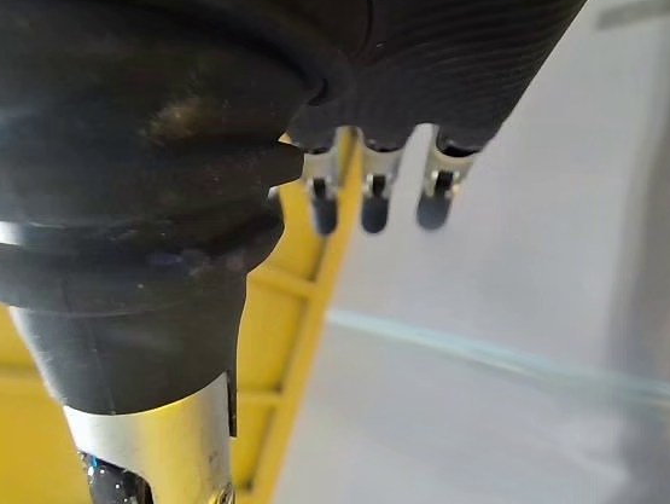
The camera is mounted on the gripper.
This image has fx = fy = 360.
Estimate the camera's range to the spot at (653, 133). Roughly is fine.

27 in

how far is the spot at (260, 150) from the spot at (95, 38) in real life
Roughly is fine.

1 in

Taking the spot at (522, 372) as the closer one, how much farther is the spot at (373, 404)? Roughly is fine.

7 in

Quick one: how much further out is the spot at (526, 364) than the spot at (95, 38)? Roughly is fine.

26 in

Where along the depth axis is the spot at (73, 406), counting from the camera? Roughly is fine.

3 in

